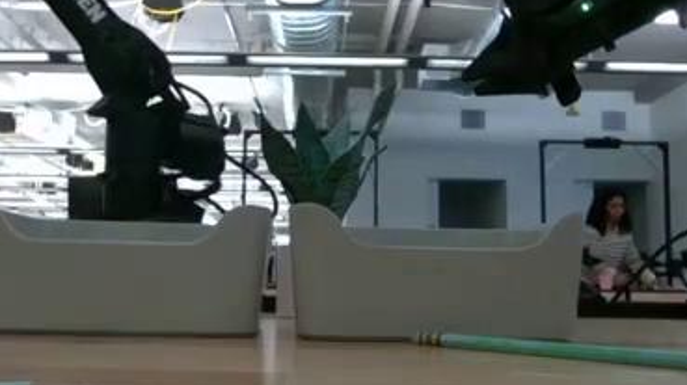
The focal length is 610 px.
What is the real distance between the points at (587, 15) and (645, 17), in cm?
5.2
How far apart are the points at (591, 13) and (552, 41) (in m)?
0.042
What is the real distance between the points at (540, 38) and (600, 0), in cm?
7.7
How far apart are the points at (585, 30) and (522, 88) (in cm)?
9.0
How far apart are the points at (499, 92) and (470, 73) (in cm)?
5.2
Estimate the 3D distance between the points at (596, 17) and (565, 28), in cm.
2.9
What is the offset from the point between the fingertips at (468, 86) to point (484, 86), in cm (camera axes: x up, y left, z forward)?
0.2, -2.2, 1.1
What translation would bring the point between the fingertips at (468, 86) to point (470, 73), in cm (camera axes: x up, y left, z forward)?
0.8, 0.5, -2.8
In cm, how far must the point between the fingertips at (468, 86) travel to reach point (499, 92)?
3.6
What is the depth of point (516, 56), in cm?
60.4
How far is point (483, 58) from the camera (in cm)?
63.6
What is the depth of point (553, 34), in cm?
60.5
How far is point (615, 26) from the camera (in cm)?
58.8
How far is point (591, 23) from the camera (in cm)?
59.0
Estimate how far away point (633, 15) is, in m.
0.579
